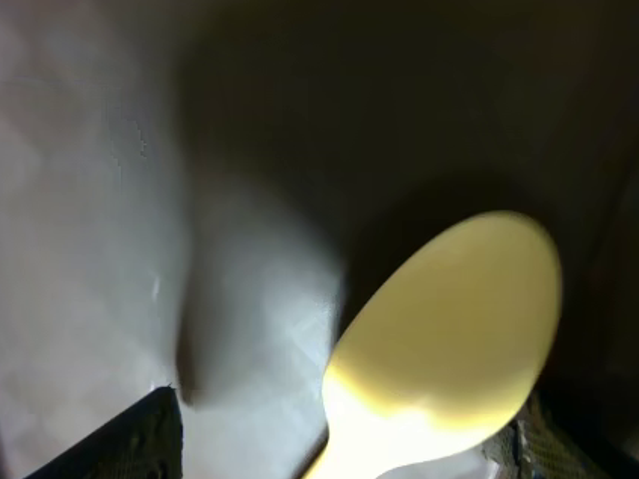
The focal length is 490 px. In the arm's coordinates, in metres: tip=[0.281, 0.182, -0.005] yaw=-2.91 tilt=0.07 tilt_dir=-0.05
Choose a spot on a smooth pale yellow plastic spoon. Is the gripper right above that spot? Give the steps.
Smooth pale yellow plastic spoon: at (446, 342)
Where the gripper would land: (334, 428)
Gap right in the image ~ 0.018 m
Gap up in the image ~ 0.025 m
Image right, in the arm's axes = (cos(yaw), sin(yaw)) = (cos(-2.91), sin(-2.91)) = (-0.973, -0.230)
Image up, in the arm's axes = (-sin(yaw), cos(yaw)) = (0.230, -0.973)
Move = gap right * image right + gap up * image up = 0.018 * (-0.973, -0.230) + 0.025 * (0.230, -0.973) = (-0.012, -0.028) m
New position = tip + move = (0.281, 0.182) + (-0.012, -0.028) = (0.269, 0.154) m
Distance to move = sqrt((-0.012)**2 + (-0.028)**2) = 0.030 m
Lined up (within 0.02 m)? 0.030 >= 0.02, so no
